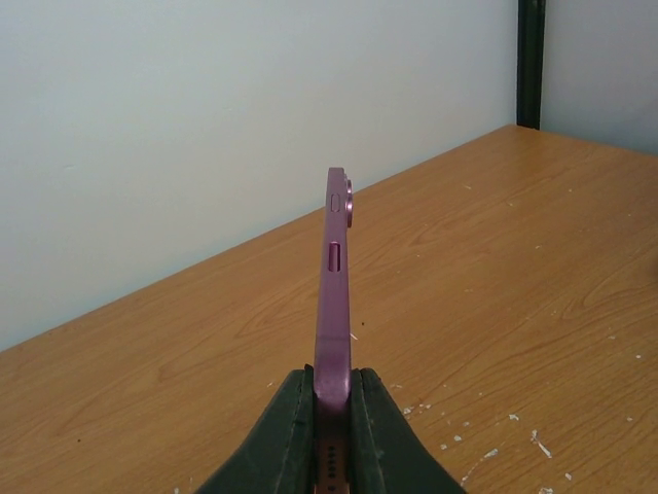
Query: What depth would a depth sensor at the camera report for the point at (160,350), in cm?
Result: 47 centimeters
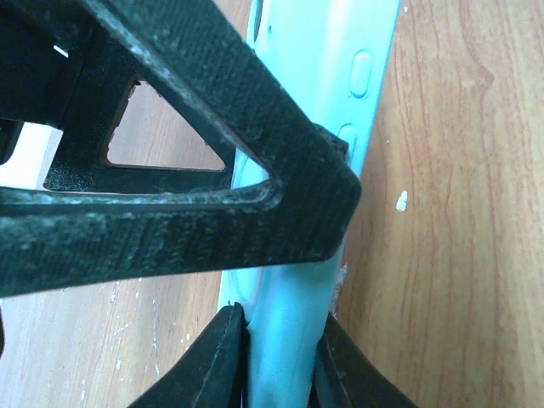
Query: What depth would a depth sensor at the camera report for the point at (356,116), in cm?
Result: 6 centimeters
